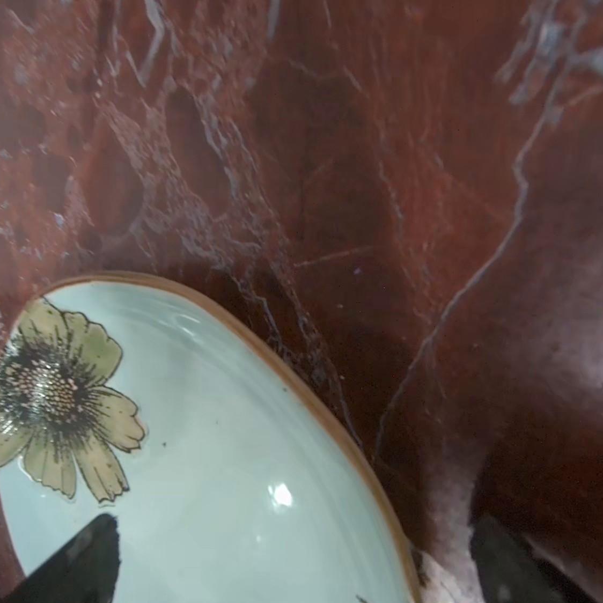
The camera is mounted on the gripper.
Operator: Looking down the gripper's axis, how far ahead of the tips is the plate at (152, 419)?
1. 53 mm 2. 25 mm
Robot: 1.
Operator: Say whether the arm needs to shift left or right to align with the plate at (152, 419).
1. right 2. left
Robot: 2.
